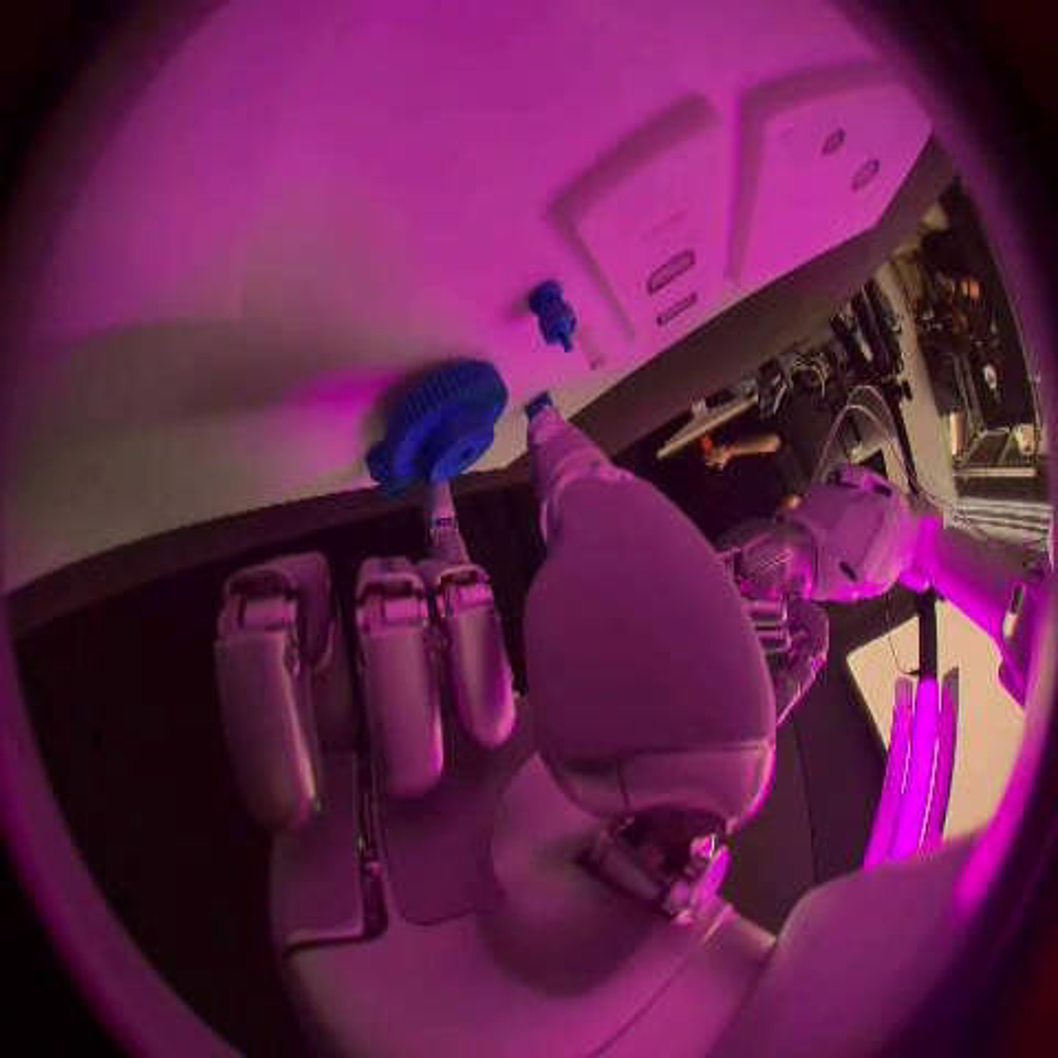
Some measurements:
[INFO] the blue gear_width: 41 mm
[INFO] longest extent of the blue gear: 74 mm
